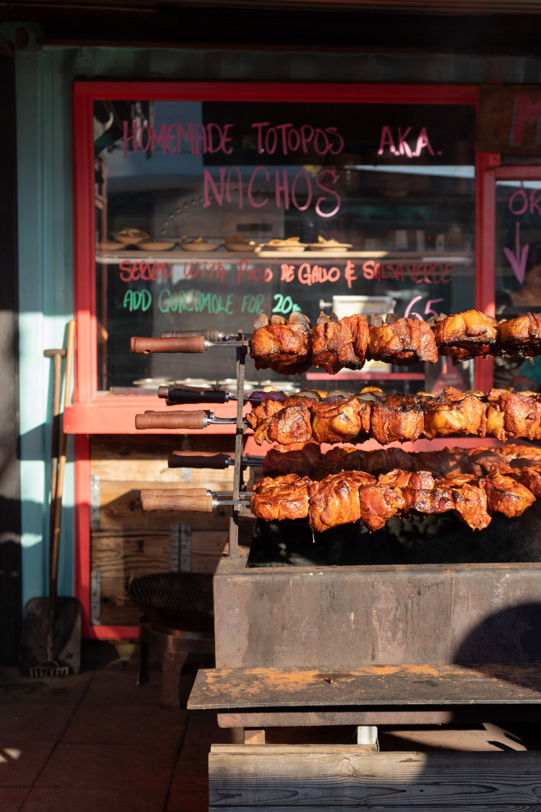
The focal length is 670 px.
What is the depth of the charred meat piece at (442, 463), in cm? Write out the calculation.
Edges: (413, 463), (469, 459)
True span: about 28.4 cm
Span in the image = sqrt((469 - 413)^2 + (463 - 459)^2) = 56 px
Depth = focal length * true span / span in the image = 670 * 28.4 / 56 = 339.8 cm
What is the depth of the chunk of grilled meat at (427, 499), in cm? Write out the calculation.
Edges: (405, 504), (453, 502)
True span: about 18.6 cm
Span in the image = sqrt((453 - 405)^2 + (504 - 502)^2) = 48 px
Depth = focal length * true span / span in the image = 670 * 18.6 / 48 = 259.6 cm
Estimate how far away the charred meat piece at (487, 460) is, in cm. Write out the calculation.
Edges: (469, 462), (508, 462)
True span: about 19.1 cm
Span in the image = 508 - 469 = 39 px
Depth = focal length * true span / span in the image = 670 * 19.1 / 39 = 328.1 cm
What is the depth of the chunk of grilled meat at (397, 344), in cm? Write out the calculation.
Edges: (367, 348), (437, 348)
True span: about 27.2 cm
Span in the image = 437 - 367 = 70 px
Depth = focal length * true span / span in the image = 670 * 27.2 / 70 = 260.3 cm
